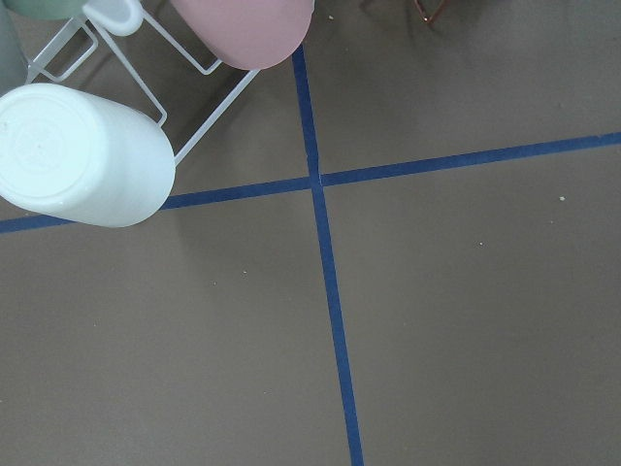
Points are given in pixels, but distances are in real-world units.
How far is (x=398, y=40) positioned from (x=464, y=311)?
0.736 feet

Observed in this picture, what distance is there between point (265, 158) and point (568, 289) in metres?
0.269

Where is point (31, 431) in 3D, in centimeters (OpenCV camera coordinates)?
(-22.4, 15.7, 36.0)

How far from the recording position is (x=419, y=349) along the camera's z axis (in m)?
0.367

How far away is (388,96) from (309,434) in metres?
0.280

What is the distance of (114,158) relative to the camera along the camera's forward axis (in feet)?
0.680

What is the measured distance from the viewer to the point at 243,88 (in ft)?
1.172

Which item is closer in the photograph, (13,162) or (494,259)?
(13,162)

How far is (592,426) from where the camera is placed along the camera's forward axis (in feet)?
1.225

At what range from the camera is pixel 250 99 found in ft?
1.173

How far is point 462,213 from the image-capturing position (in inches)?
14.38

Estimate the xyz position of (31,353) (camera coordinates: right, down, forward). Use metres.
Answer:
(-0.222, 0.094, 0.358)

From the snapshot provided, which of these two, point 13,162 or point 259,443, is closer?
point 13,162

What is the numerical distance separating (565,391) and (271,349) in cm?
24.5

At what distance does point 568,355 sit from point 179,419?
1.054ft

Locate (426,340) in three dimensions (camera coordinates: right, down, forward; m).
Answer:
(0.094, 0.085, 0.367)

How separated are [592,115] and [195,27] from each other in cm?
31.5

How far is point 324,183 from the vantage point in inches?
14.23

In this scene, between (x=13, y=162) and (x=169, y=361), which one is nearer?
(x=13, y=162)

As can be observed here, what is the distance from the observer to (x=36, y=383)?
1.177ft

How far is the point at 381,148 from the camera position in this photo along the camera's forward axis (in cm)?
36.2
